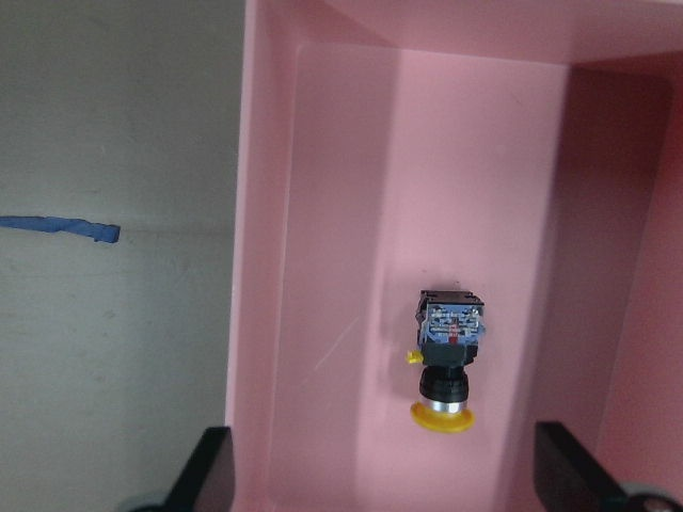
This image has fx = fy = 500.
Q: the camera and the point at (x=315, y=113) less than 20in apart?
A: Yes.
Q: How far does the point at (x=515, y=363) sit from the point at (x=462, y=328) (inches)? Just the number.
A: 2.4
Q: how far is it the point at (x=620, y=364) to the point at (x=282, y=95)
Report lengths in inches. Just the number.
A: 10.5
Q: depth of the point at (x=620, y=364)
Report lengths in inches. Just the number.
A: 12.5
